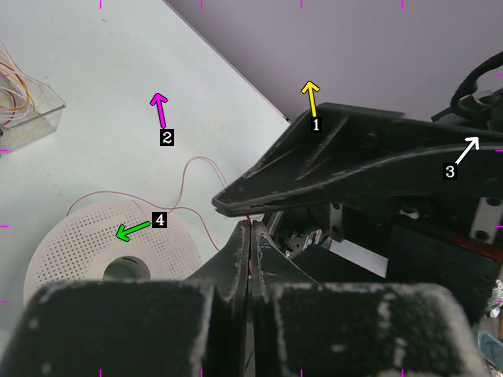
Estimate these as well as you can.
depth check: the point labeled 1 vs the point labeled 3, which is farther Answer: the point labeled 1
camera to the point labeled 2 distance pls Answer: about 57.4 cm
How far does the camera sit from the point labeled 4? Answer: about 37.5 cm
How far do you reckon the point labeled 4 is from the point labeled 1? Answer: about 58.7 cm
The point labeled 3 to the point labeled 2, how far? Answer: about 55.1 cm
